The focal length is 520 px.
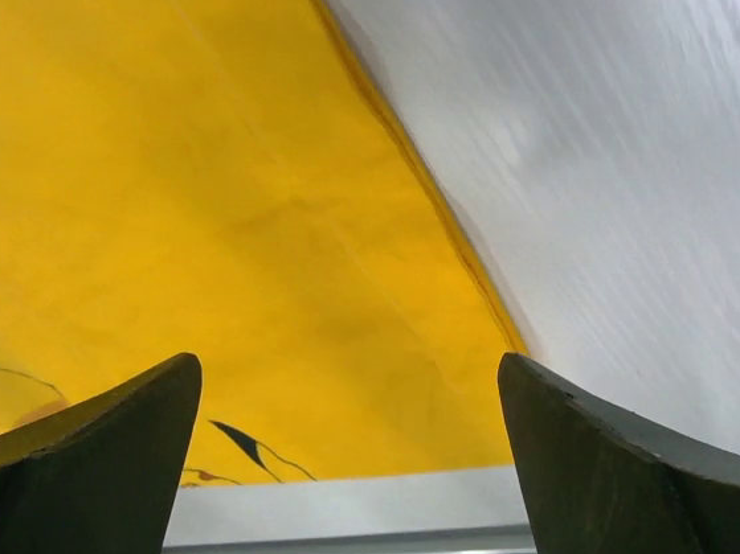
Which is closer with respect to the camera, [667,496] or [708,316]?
[667,496]

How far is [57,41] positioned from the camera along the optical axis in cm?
18.5

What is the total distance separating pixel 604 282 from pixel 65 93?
21.8cm

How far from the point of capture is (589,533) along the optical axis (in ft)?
0.303

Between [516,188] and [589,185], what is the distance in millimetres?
23

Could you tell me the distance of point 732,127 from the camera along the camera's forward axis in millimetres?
148

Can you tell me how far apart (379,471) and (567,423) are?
0.246 m

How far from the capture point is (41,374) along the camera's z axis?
36.4 cm

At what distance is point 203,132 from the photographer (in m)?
0.194

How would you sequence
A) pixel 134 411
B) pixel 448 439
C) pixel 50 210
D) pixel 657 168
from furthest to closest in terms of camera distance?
pixel 448 439 > pixel 50 210 > pixel 657 168 > pixel 134 411

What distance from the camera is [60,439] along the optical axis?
82mm

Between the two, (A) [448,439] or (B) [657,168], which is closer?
(B) [657,168]

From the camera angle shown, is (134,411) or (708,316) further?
(708,316)

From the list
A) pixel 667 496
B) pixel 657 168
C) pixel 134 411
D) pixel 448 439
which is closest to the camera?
pixel 667 496

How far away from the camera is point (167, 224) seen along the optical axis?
0.230 m

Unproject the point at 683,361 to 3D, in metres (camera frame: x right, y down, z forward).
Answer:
(0.126, 0.034, 0.207)

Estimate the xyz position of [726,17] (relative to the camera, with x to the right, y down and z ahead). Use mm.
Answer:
(90, -65, 132)

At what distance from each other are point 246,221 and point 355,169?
57 millimetres

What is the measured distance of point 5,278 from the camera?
29.5 cm

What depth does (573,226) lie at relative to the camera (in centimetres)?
18.1

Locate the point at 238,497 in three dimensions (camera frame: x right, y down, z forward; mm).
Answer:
(-108, 182, 420)

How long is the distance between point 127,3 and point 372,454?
0.259 m

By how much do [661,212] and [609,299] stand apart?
41mm
